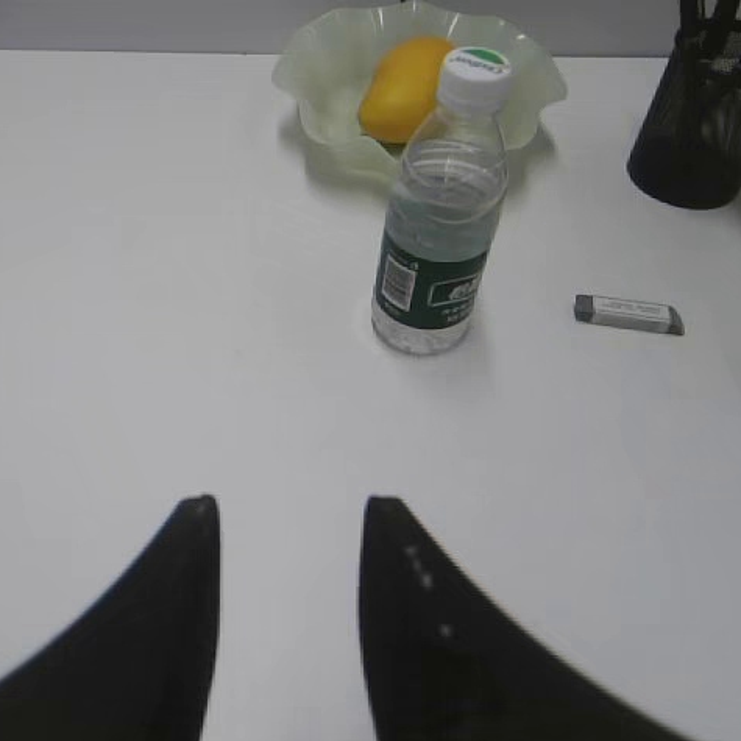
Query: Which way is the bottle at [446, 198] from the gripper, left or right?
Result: right
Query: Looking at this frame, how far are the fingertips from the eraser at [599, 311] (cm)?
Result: 40.1cm
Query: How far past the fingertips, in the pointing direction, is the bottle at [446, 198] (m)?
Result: 0.277m
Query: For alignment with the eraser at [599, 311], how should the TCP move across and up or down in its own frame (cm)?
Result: 19.3cm to the right, 7.1cm down
